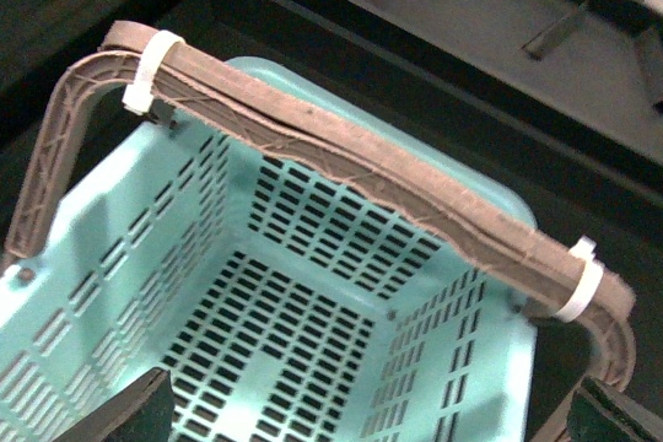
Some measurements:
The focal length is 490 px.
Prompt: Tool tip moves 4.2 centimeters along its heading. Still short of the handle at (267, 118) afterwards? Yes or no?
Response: Yes.

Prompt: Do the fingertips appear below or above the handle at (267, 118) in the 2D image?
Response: Below.

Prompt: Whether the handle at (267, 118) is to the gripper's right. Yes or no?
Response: No.

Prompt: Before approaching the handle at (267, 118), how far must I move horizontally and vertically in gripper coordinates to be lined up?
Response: 2.9 centimeters left and 3.4 centimeters up.

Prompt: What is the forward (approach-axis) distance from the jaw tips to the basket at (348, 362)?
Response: Approximately 30.6 centimeters.

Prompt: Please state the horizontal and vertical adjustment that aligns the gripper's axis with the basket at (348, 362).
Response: 1.5 centimeters right and 24.3 centimeters down.

